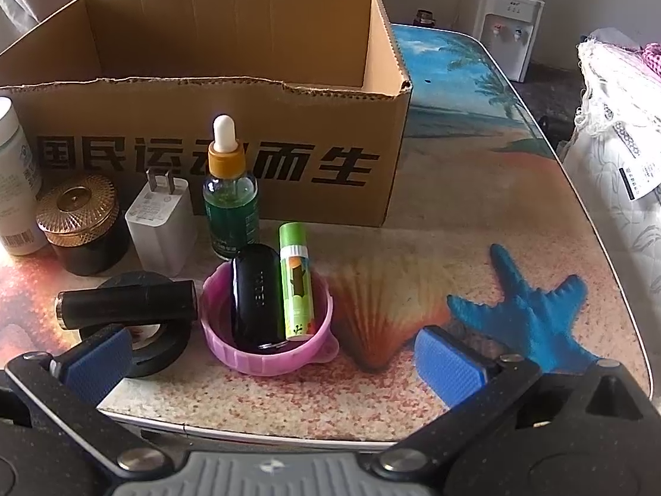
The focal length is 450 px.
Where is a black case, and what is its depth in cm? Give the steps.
Position in the image: (257, 305)
Edge pixels: (231, 300), (281, 296)
Size in the image = √((281 - 231)² + (300 - 296)²) = 50 px
Real size ≈ 2.9 cm
Distance from the camera = focal length · real size / size in the image = 450 · 2.9 / 50 = 26.1 cm
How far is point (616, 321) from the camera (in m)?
0.250
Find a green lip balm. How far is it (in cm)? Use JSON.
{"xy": [296, 278], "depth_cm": 24.7}
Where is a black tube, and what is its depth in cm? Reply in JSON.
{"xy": [127, 308], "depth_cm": 23.3}
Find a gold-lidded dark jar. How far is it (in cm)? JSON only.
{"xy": [82, 228], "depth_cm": 26.3}
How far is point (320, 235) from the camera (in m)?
0.316
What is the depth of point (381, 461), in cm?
5.5
